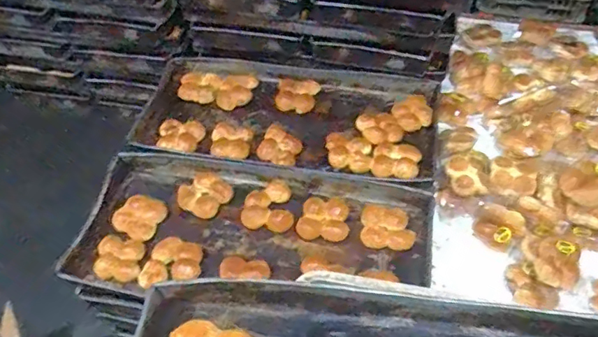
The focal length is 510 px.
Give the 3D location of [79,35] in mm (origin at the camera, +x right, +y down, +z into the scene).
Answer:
(-755, -457, 1737)

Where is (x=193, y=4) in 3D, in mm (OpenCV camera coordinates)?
(-315, -487, 1503)

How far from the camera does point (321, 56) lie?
149.7 centimetres

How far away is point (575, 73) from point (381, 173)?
2.283ft

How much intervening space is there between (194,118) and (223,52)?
0.257 metres

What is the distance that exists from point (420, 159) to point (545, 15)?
1.115m

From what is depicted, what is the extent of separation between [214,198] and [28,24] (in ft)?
3.249

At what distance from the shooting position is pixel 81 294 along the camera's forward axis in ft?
3.786

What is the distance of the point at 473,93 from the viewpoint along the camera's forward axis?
4.871 feet

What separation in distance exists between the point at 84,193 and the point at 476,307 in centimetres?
172.4

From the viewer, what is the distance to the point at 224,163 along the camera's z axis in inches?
52.00

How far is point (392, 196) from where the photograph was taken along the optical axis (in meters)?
1.244

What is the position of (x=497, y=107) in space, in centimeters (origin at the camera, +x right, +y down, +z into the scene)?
(54.2, -16.7, 138.0)

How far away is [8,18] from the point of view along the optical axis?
168.6cm

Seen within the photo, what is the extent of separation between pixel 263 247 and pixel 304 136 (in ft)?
1.130

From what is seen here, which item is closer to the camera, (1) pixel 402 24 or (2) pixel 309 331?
(2) pixel 309 331

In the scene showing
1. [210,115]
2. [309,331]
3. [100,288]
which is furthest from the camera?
[210,115]

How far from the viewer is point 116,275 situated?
1.174m

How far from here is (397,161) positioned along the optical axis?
51.79 inches

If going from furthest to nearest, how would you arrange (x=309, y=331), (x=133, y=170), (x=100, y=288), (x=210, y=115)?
(x=210, y=115) > (x=133, y=170) > (x=100, y=288) > (x=309, y=331)

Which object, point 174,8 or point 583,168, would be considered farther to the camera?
point 174,8

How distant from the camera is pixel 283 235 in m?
1.191

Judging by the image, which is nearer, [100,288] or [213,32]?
[100,288]
